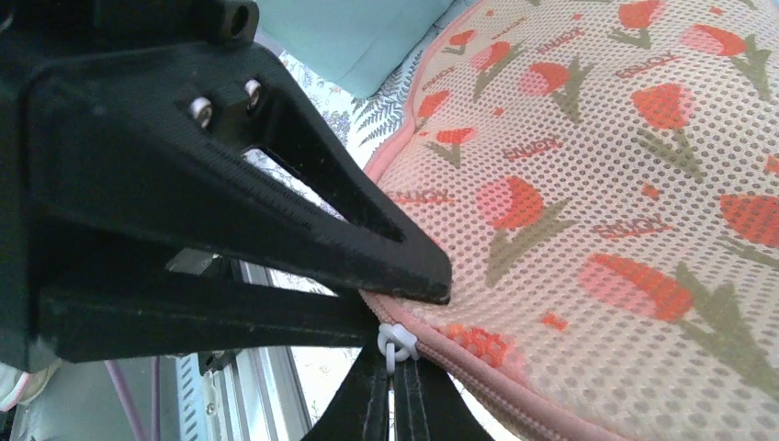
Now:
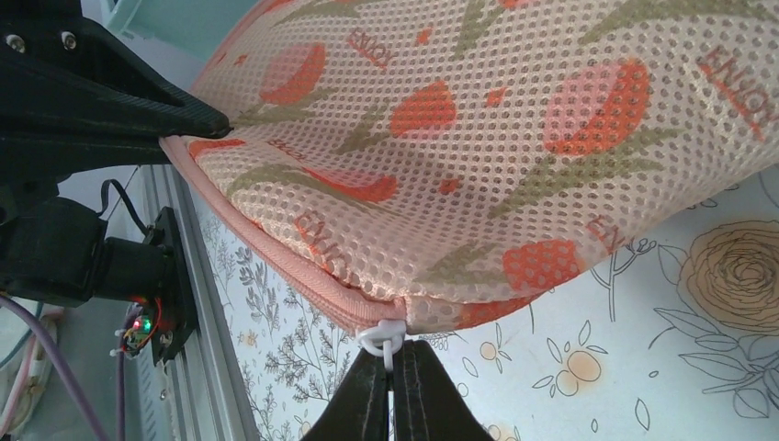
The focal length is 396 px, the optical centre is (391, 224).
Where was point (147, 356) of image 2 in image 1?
[191, 359]
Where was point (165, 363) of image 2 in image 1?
[214, 372]
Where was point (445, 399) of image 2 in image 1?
on the gripper
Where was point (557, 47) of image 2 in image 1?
out of view
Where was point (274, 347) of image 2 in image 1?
hidden
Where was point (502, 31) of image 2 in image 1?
out of view
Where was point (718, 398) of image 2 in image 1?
out of view
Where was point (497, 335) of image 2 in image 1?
out of view
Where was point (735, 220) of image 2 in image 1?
out of view
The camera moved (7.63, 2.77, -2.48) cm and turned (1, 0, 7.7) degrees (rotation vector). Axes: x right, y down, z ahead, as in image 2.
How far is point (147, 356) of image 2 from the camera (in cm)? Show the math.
Match in image 1: (191, 359)
Lens distortion: small
Corrected for the turn = (191, 359) rotated by (-1, 0, -7.7) degrees = (210, 393)
Shift in x = 210 - 147 = 63 px
Pixels from centre = 210 - 391 = -181 px
Depth = (focal length × move right - pixels from centre × move ahead) / shift = (396 × 7.63 - (-181) × (-2.48)) / 63 = (3021.48 - 448.88) / 63 = 2572.6 / 63 = 40.8 cm
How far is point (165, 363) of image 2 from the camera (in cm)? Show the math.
Match in image 1: (214, 372)
Lens distortion: small
Corrected for the turn = (214, 372) rotated by (-1, 0, -7.7) degrees = (235, 403)
Shift in x = 235 - 165 = 70 px
Pixels from centre = 235 - 391 = -156 px
Depth = (focal length × move right - pixels from centre × move ahead) / shift = (396 × 7.63 - (-156) × (-2.48)) / 70 = (3021.48 - 386.88) / 70 = 2634.6 / 70 = 37.6 cm
